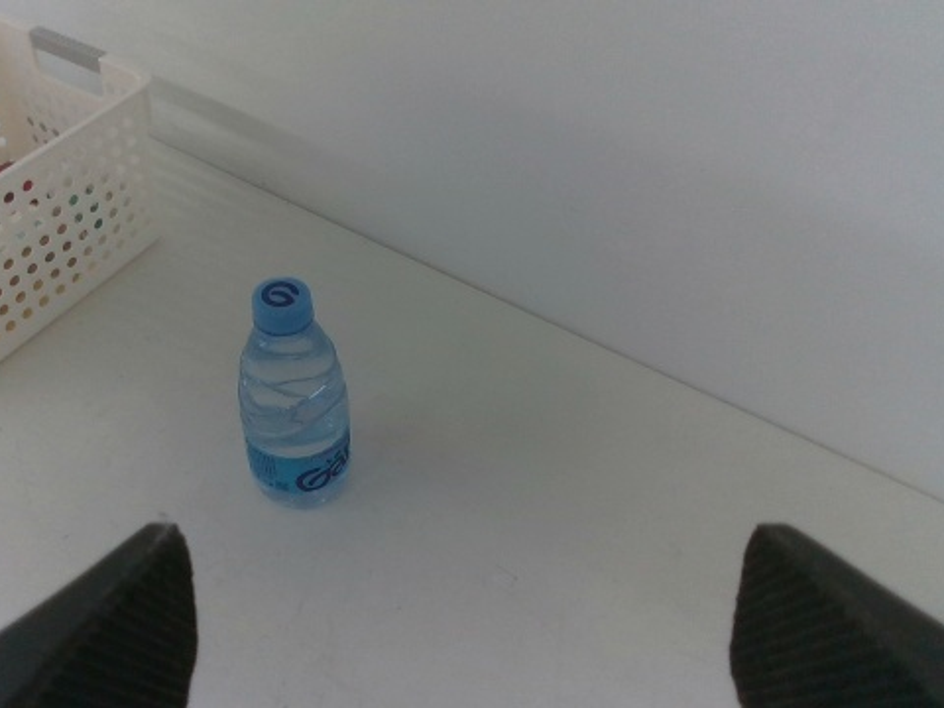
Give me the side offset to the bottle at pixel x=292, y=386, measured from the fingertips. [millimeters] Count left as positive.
+75
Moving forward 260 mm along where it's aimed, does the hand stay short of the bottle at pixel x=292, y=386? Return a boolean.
true
